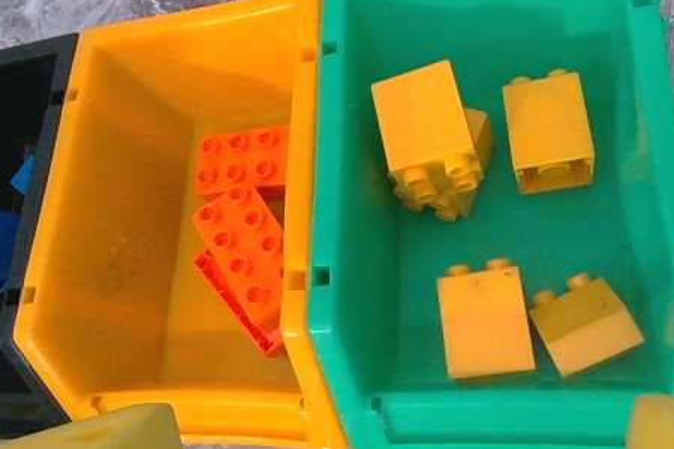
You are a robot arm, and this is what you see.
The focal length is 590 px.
Query: For a product photo, which of the yellow brick at pixel (550, 135) or the orange bin at pixel (120, 322) would need the bigger light tent?
A. the orange bin
B. the yellow brick
Result: A. the orange bin
Query: Which direction, right or left, is a sideways-moving arm going if it passes over the orange brick at pixel (237, 225) before the yellow brick at pixel (550, 135)?
A. right
B. left
Result: A. right
Query: Reading the photo left to right like a line of English text, do you come to the yellow brick at pixel (550, 135) before or after the photo's centre?
A. after
B. before
Result: A. after
Query: When resizing the outline of the yellow brick at pixel (550, 135) to match the orange bin at pixel (120, 322), would a scale factor below 1 be an error?
A. yes
B. no
Result: A. yes
